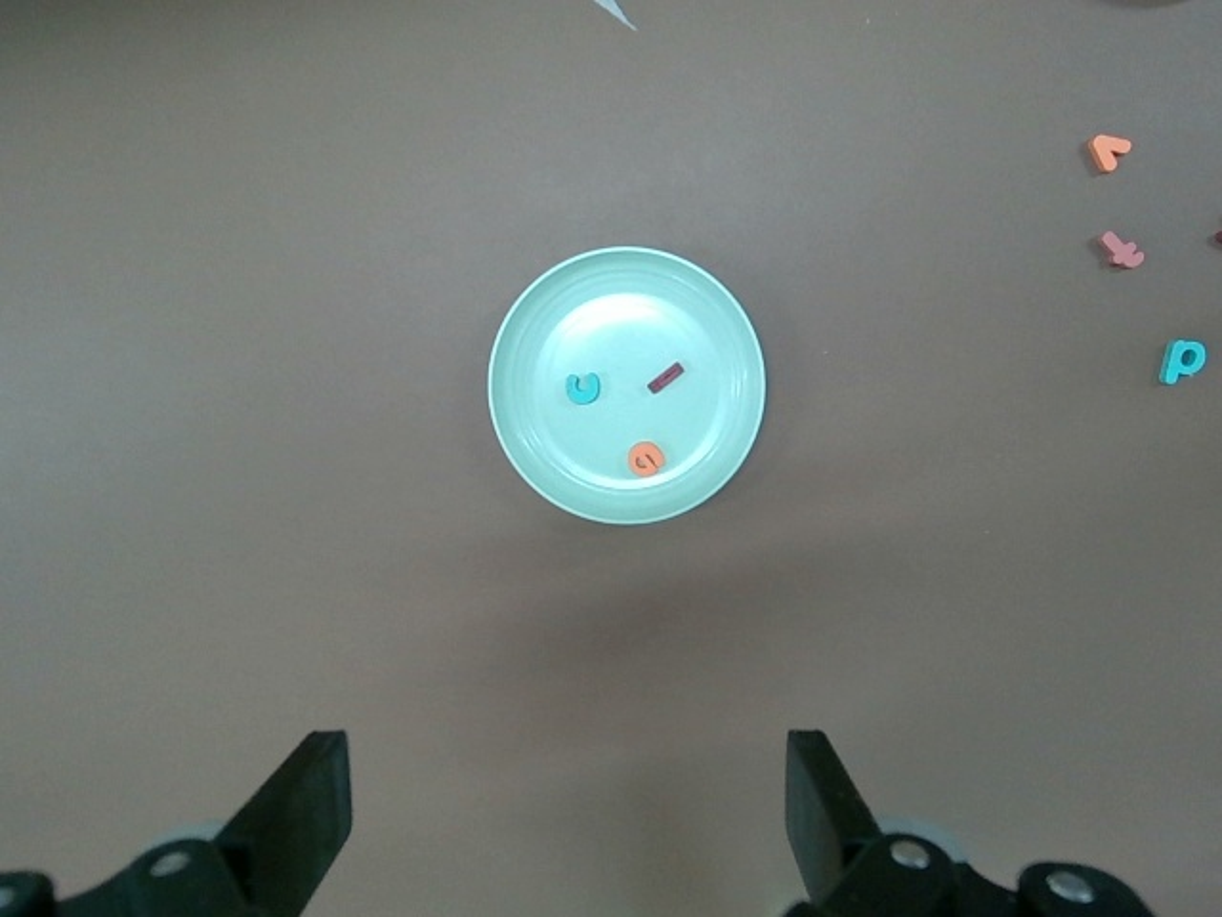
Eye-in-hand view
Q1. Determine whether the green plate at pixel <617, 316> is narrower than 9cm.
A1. nope

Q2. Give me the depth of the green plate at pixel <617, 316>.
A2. approx. 21.2in

